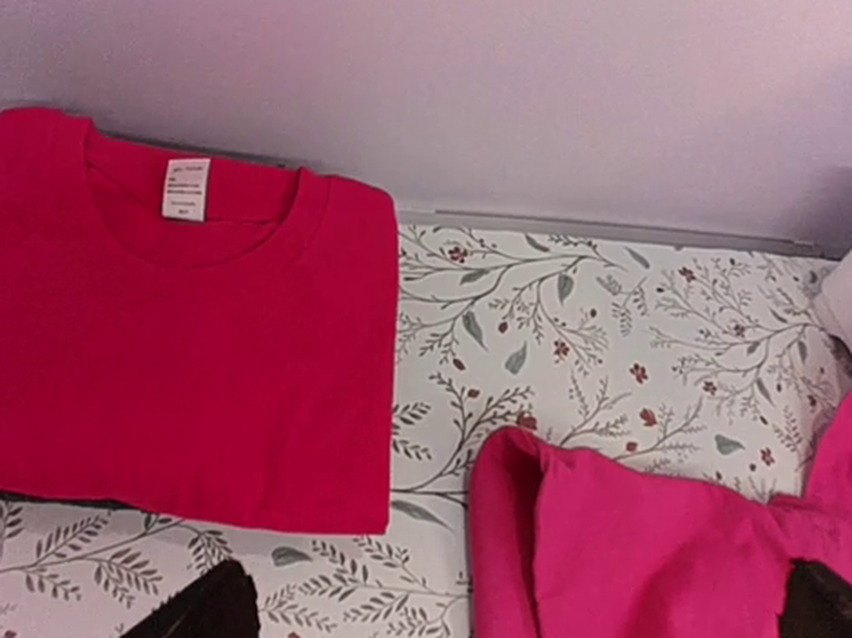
If this photo were rotated 90 degrees clockwise, would the tee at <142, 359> end up nearer the bottom or top?

Top

From the camera's perspective, if the gripper moves sideways to knock the tee aside, is the gripper side farthest from the tee its left or right?

Right

Would panning the wrist camera slightly right bring the magenta cloth at <628, 588> nearer the image centre?

Yes

